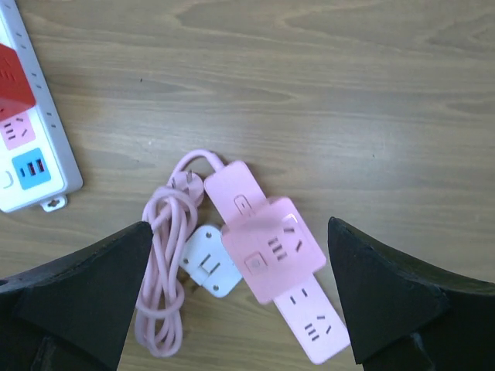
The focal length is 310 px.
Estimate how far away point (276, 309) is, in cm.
31.5
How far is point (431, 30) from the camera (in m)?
0.283
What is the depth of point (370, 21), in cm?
28.7
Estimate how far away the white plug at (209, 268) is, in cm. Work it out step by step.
Physical span: about 7.0 cm
Edges: (193, 233), (223, 296)
Span in pixels = sqrt((223 - 193)^2 + (296 - 233)^2) = 70 px
Depth = focal length * physical span / span in pixels = 310 * 7.0 / 70 = 31.0 cm
